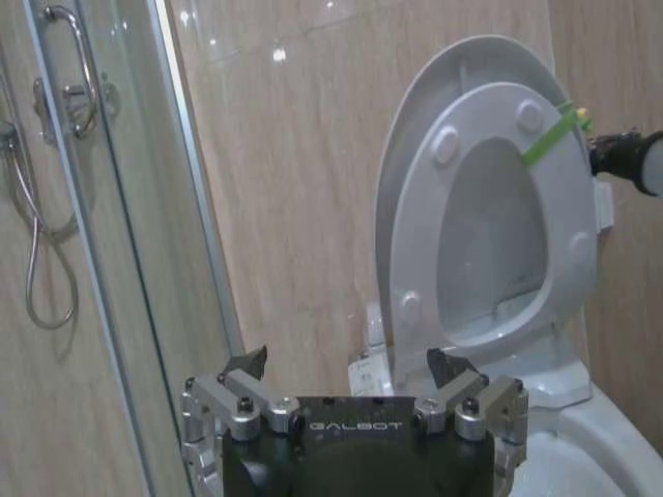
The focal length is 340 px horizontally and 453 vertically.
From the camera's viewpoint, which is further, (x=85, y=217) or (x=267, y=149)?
(x=267, y=149)

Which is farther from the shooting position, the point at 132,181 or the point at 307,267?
the point at 307,267

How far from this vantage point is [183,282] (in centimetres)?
79.0

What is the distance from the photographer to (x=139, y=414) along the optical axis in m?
0.54

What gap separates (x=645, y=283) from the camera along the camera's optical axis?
0.84 m

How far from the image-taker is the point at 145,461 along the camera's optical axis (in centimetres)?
55.2

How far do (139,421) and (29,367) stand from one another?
0.77 m

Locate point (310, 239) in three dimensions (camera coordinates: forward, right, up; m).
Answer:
(1.003, -0.069, 0.026)

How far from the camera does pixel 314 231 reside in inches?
39.48

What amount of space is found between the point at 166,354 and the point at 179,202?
34.0 cm

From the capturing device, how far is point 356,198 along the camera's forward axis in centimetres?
100.2

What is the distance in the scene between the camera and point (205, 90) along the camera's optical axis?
99.3cm

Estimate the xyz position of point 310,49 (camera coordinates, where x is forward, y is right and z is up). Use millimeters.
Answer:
(988, -68, 446)

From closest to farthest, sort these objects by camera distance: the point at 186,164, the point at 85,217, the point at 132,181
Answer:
the point at 85,217, the point at 132,181, the point at 186,164

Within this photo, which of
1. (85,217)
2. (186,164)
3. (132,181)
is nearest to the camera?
(85,217)

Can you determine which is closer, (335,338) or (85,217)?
(85,217)

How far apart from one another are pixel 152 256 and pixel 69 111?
0.22 meters

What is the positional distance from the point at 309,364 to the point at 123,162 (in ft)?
2.04

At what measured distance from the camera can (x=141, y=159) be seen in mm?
695

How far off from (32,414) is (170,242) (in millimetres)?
717

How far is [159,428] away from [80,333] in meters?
0.64

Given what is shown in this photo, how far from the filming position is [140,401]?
0.54 meters

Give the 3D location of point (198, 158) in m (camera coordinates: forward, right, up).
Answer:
(0.977, -0.392, 0.201)
